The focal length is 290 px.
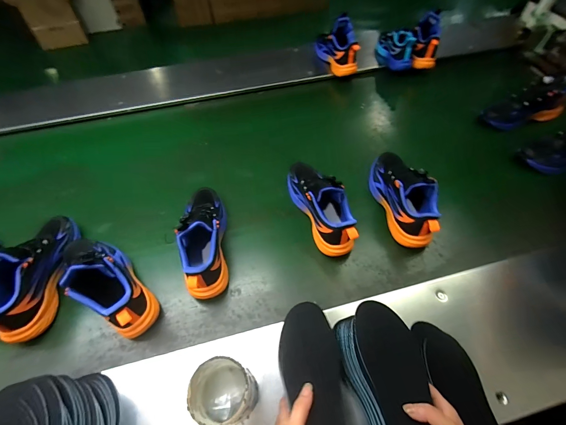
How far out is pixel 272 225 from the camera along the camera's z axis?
732 mm

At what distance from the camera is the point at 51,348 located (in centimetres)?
55.7

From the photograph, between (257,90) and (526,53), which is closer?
(257,90)

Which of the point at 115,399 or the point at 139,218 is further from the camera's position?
the point at 139,218

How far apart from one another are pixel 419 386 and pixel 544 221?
3.090ft

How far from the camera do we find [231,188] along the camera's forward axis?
770 mm

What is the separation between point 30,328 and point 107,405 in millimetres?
229

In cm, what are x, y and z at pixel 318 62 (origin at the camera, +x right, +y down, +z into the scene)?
(14.2, -60.5, 115.7)

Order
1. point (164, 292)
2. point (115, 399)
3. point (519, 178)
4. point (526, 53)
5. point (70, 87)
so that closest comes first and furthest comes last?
point (115, 399) < point (164, 292) < point (519, 178) < point (526, 53) < point (70, 87)

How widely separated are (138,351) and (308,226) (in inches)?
17.05

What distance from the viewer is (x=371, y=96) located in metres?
1.040

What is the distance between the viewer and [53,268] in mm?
594

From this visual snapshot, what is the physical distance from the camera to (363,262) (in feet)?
2.110

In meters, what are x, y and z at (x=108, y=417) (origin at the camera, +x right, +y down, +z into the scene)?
(-0.269, 0.315, 0.443)

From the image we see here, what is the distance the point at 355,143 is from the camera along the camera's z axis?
1.108 metres

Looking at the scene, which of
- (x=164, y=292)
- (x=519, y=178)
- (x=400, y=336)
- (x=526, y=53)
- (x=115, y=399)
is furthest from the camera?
(x=526, y=53)

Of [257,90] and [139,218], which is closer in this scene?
[139,218]

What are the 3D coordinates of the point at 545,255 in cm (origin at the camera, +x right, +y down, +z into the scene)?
(95.2, 15.7, 104.1)

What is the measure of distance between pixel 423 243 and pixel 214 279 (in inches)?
17.82

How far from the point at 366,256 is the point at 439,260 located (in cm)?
16.6

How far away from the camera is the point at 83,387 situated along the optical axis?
17.01 inches

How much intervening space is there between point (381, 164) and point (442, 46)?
5.464 feet

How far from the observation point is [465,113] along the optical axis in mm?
1093
